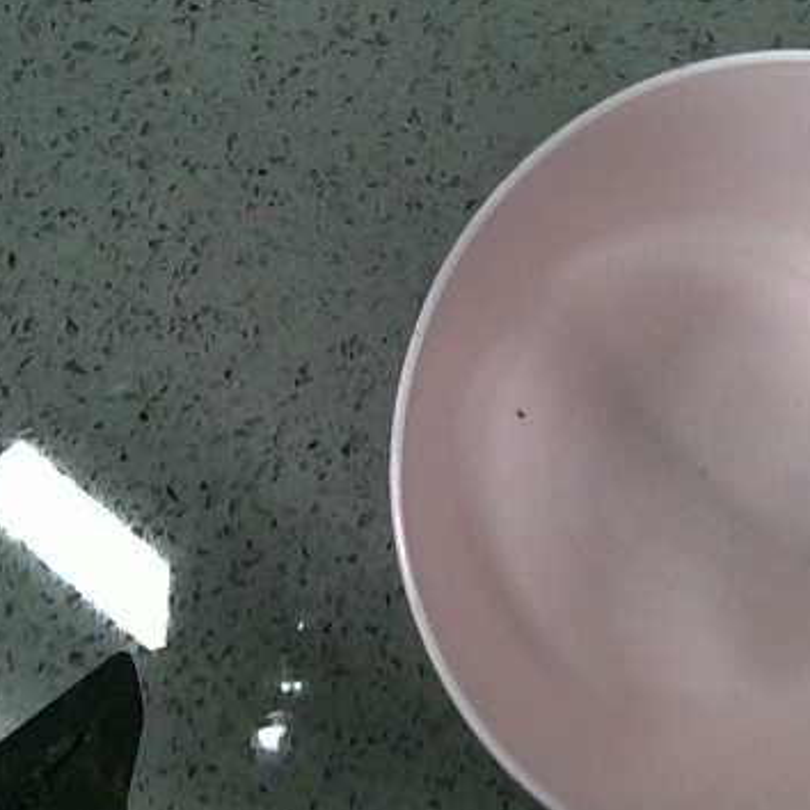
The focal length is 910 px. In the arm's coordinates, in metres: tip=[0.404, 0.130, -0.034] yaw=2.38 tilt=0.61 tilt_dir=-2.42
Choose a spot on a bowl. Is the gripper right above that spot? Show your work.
Bowl: at (776, 394)
Where the gripper would land: (470, 652)
Error right in the image: about 0.064 m
Error up in the image: about 0.044 m
Image right, in the arm's axes = (cos(yaw), sin(yaw)) = (cos(2.38), sin(2.38)) = (-0.724, 0.690)
Image up, in the arm's axes = (-sin(yaw), cos(yaw)) = (-0.690, -0.724)
Move = error right * image right + error up * image up = 0.064 * (-0.724, 0.690) + 0.044 * (-0.690, -0.724) = (-0.077, 0.012) m
Goal = tip + move = (0.404, 0.130) + (-0.077, 0.012) = (0.327, 0.142) m
Distance to move = sqrt((-0.077)^2 + 0.012^2) = 0.078 m
Lined up (within 0.02 m)? 0.078 >= 0.02, so no
